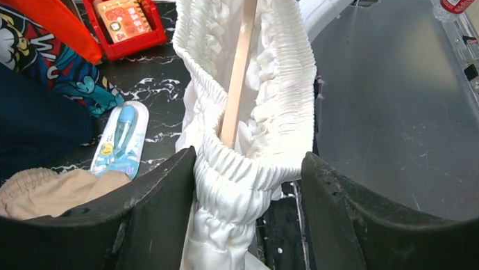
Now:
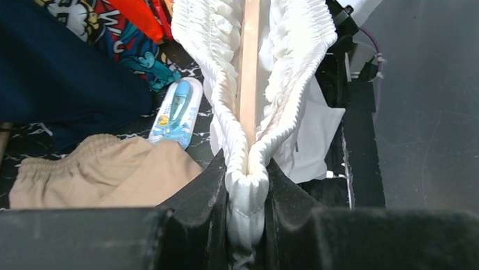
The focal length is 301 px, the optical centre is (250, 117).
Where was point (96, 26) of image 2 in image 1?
[27, 53]
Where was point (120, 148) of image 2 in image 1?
[58, 184]
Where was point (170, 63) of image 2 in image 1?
[112, 87]
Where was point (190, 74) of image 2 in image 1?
[134, 98]
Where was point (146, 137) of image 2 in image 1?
[87, 168]
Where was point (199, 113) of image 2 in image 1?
[146, 139]
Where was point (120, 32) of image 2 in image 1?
[55, 57]
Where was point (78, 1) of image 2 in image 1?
[3, 26]
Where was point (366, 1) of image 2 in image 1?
[309, 31]
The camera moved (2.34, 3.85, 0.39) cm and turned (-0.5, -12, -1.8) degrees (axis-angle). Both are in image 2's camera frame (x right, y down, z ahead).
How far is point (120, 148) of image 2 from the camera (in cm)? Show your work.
Match in image 1: (58, 184)
Lens distortion: small
With the camera's turn undone = (58, 184) rotated by (0.5, 12, 1.8) degrees = (136, 170)
Shift in y = 170 − 148 = 22 px
Pixels from centre = 170 − 117 = 53 px
Depth = (focal length × move down − pixels from centre × move ahead) / shift = (301 × 3.85 − 53 × 0.39) / 22 = (1158.85 − 20.67) / 22 = 1138.18 / 22 = 51.7 cm
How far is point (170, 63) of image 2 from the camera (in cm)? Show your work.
Match in image 1: (112, 87)
Lens distortion: small
With the camera's turn undone = (112, 87) rotated by (0.5, 12, 1.8) degrees = (183, 83)
Shift in y = 83 − 63 = 20 px
Pixels from centre = 83 − 117 = -34 px
Depth = (focal length × move down − pixels from centre × move ahead) / shift = (301 × 3.85 − (-34) × 0.39) / 20 = (1158.85 − (-13.26)) / 20 = 1172.11 / 20 = 58.6 cm
